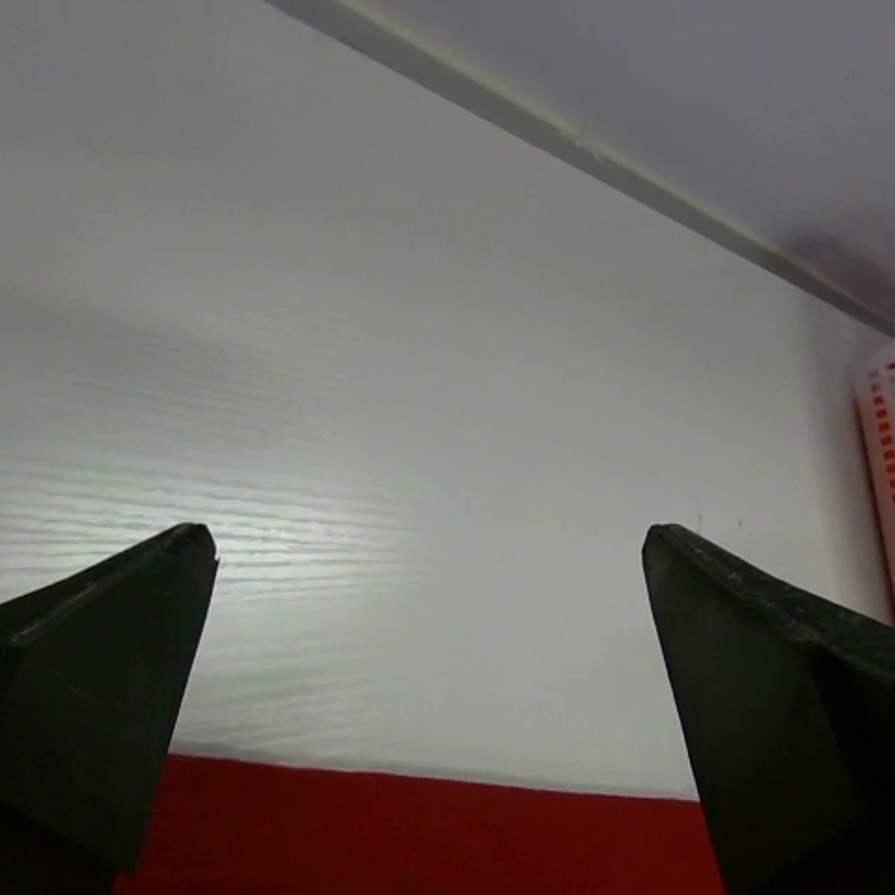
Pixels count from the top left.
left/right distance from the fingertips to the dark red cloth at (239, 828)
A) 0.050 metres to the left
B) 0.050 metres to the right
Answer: A
